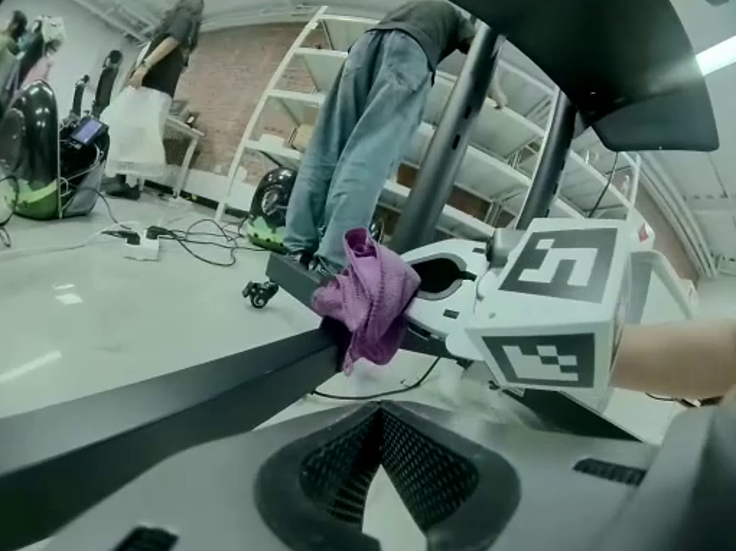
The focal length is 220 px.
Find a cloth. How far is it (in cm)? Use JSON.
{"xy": [368, 294], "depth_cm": 15.4}
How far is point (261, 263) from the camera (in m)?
0.79
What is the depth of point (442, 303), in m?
0.16
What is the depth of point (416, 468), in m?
0.07
